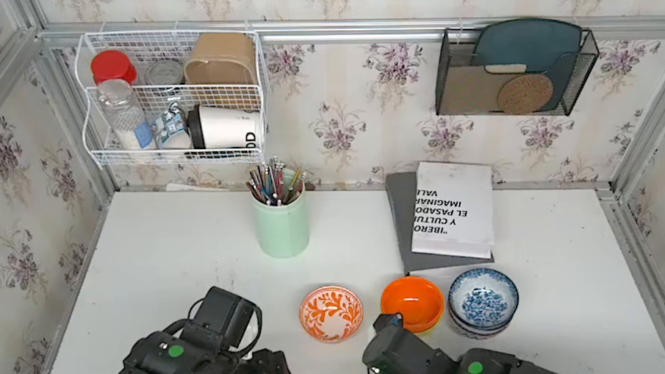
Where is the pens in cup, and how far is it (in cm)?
(273, 182), 104.2 cm
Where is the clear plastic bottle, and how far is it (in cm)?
(120, 107), 86.8 cm
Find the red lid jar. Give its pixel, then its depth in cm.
(108, 65), 93.5 cm
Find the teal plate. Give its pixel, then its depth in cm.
(549, 48), 97.2 cm
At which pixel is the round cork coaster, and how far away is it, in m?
(518, 94), 0.990 m
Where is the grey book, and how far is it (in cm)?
(401, 186), 123.7 cm
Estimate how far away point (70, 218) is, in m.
1.120
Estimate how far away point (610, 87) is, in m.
1.091
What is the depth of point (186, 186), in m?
1.250
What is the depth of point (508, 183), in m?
1.265
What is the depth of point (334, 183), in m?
1.267
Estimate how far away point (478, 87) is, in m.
0.966
